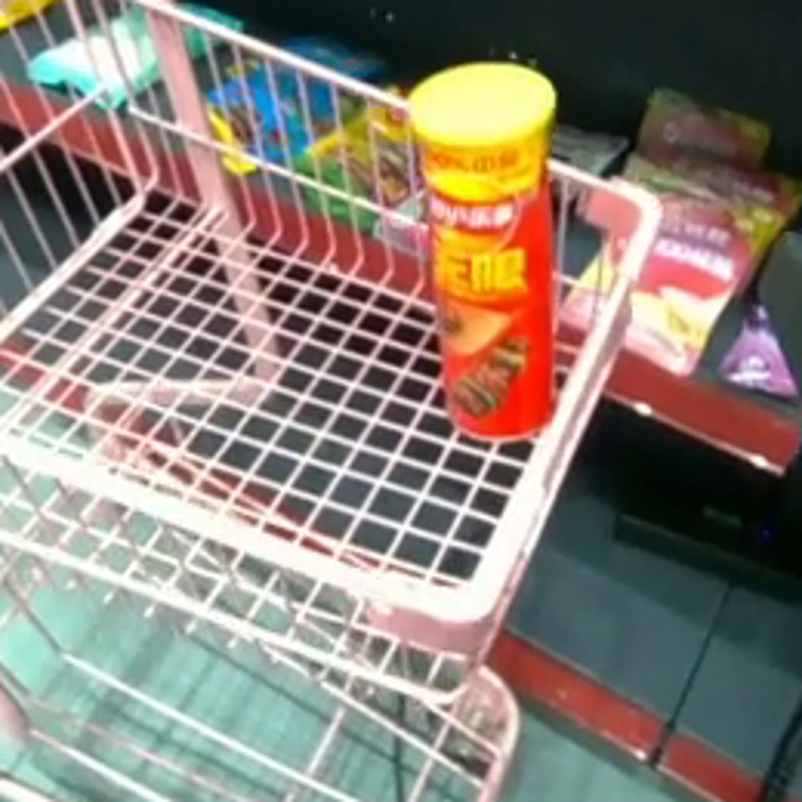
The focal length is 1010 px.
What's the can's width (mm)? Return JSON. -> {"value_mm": 61}
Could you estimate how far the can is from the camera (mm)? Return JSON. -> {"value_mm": 494}
